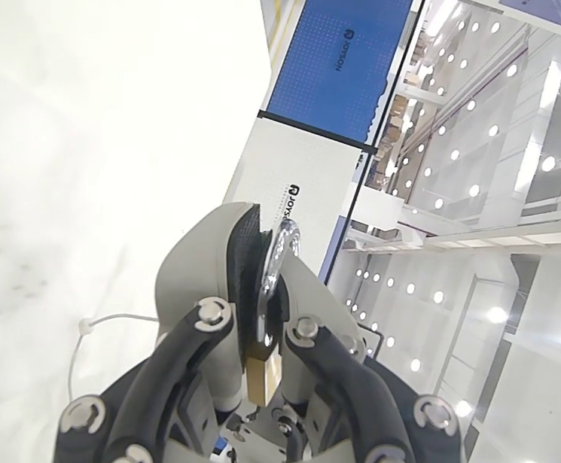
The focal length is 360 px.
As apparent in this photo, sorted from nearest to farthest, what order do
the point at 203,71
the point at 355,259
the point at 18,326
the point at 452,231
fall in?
the point at 18,326 → the point at 203,71 → the point at 452,231 → the point at 355,259

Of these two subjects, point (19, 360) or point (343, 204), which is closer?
point (19, 360)

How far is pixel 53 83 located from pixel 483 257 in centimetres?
685.5

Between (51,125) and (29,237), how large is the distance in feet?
0.229

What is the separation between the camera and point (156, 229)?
0.404m

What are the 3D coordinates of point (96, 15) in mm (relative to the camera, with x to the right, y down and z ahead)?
(-106, -125, 200)

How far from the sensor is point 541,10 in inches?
116.72

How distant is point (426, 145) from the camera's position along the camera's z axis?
277.76 inches

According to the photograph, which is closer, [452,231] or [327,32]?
[327,32]

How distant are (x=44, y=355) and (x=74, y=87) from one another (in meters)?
0.209

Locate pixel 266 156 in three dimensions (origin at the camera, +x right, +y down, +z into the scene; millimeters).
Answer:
(-122, -677, 3251)

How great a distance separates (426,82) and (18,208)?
291.71 inches

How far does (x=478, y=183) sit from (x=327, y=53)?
432.1cm

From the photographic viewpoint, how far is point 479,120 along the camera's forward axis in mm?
6364

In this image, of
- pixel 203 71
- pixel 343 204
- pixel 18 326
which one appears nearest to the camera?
pixel 18 326

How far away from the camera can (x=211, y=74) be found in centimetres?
38.9

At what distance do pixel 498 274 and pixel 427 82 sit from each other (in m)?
3.544

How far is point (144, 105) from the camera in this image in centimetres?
28.3

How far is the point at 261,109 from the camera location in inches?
127.51

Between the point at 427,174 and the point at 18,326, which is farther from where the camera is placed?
the point at 427,174

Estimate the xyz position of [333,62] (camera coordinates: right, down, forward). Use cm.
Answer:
(46.4, -149.2, 318.4)

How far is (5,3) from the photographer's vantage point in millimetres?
145

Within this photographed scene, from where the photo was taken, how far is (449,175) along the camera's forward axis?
684.5 cm
